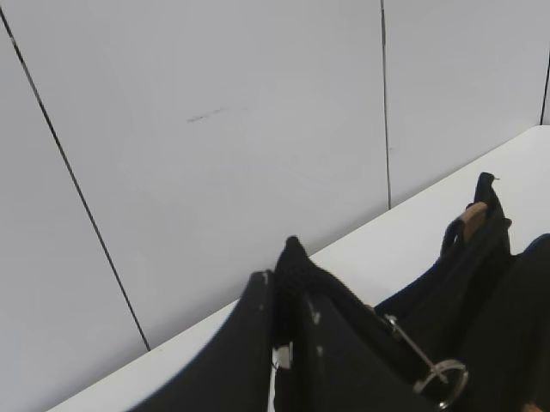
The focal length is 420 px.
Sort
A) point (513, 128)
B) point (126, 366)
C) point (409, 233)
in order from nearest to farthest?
point (126, 366), point (409, 233), point (513, 128)

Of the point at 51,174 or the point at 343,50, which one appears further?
the point at 343,50

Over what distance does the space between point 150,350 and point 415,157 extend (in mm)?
486

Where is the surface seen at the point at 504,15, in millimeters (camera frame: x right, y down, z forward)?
(362, -288, 681)

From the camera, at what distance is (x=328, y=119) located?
0.56 metres

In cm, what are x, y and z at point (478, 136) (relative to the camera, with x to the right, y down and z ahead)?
(36.1, -10.5, 76.6)

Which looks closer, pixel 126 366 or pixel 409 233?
pixel 126 366

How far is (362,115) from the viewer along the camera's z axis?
0.59 metres

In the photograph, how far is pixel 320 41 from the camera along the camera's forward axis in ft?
1.67

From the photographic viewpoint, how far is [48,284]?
1.416 feet

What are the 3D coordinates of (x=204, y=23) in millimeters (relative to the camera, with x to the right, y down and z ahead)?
(-74, -171, 424)

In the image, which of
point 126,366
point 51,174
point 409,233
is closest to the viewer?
point 51,174

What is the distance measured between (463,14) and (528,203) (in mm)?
300

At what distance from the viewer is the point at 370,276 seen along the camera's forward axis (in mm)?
544

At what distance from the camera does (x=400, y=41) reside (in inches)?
22.82

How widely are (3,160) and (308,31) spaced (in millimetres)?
341

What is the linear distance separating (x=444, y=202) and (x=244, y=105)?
37.8cm

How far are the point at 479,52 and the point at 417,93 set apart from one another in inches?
5.63

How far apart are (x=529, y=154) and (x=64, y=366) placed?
79.3 centimetres

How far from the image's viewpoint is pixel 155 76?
417 millimetres

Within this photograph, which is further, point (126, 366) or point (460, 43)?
point (460, 43)

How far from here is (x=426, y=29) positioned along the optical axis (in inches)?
23.56

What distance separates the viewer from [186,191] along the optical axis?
1.580 feet
